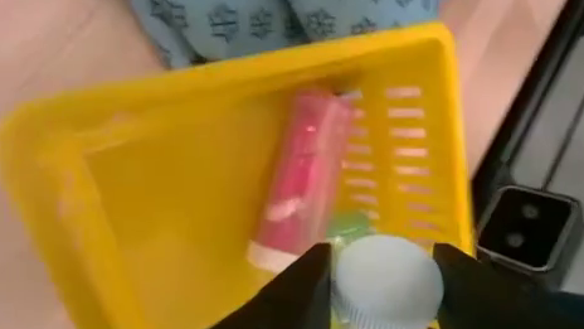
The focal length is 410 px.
Prompt: Report the point-to-point distance between the pinkish-red tube at pixel (298, 187) and the light-green bottle at pixel (371, 306).
Response: 8.2 cm

Prompt: Report the point-to-point distance between the spot at (215, 222) and the spot at (212, 274).
Response: 2.1 cm

Prompt: Report the point-to-point distance between the spot at (191, 266) and the spot at (543, 289).
Response: 17.0 cm

Prompt: Report the point-to-point distance between the spot at (92, 62) and the spot at (555, 199).
Response: 22.7 cm

